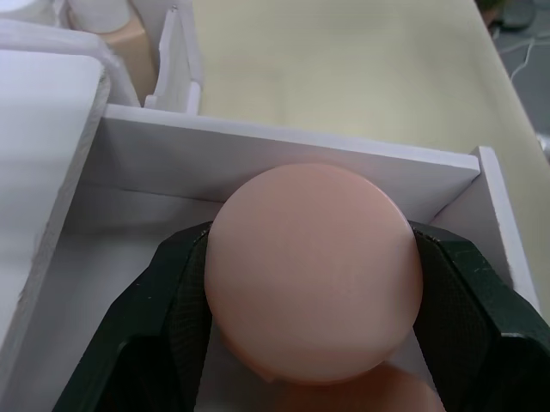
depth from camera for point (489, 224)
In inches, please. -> It's roughly 3.2 inches from the lens.
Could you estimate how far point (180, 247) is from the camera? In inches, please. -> 3.2 inches from the camera.
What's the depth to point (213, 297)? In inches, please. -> Its depth is about 3.1 inches.
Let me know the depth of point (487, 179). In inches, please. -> Looks like 3.5 inches.
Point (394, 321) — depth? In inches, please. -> The depth is 3.0 inches.
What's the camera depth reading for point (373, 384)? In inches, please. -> 3.1 inches, roughly.
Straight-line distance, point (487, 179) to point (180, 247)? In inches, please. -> roughly 3.2 inches
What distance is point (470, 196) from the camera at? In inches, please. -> Around 3.7 inches.
